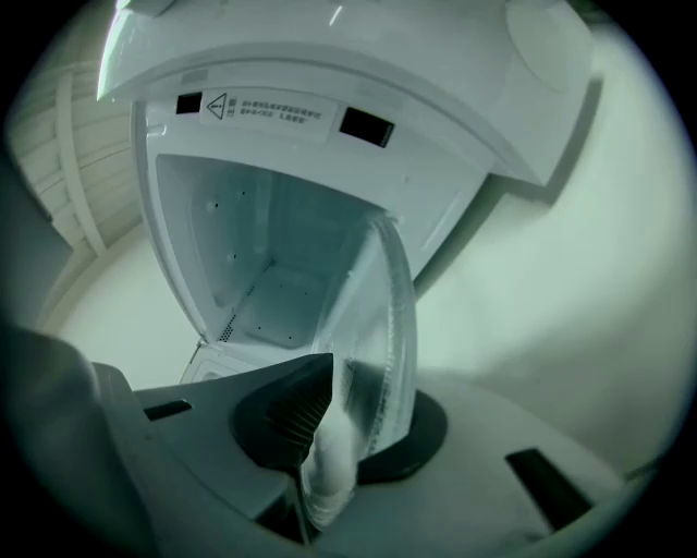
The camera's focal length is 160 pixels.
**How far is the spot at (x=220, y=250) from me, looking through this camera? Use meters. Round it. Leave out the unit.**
0.20

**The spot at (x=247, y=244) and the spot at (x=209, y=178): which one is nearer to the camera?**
spot at (x=209, y=178)

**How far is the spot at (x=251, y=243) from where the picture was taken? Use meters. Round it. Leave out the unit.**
0.30

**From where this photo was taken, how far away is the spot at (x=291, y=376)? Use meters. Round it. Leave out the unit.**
0.07

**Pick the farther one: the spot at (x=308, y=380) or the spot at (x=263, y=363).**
spot at (x=263, y=363)

